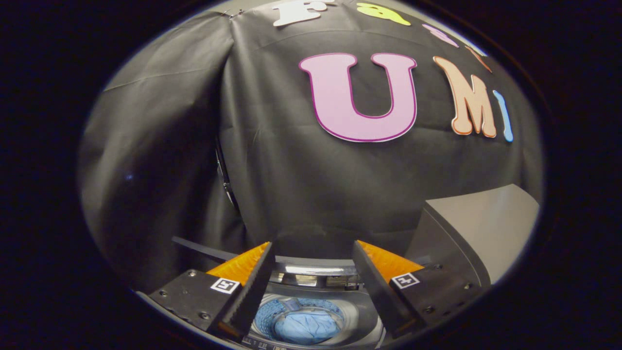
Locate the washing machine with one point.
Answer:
[311, 284]

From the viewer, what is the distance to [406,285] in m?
0.058

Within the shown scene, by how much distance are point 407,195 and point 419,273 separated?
0.355m

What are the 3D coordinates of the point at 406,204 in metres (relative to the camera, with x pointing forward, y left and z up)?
(0.372, -0.244, -0.071)

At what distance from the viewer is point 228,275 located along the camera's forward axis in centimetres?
7.7

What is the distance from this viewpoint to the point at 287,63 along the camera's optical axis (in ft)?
1.039

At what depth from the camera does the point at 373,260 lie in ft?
0.339

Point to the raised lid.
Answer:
(486, 229)

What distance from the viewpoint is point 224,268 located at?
85 mm

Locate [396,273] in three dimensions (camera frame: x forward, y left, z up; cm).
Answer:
(7.8, -5.4, -7.1)

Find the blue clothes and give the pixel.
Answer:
[307,326]

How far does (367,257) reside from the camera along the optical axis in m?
0.109

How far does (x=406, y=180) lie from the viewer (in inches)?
14.35

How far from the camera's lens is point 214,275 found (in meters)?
0.067

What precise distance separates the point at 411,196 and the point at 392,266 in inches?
13.57

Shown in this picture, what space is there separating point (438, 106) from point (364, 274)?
0.498 metres
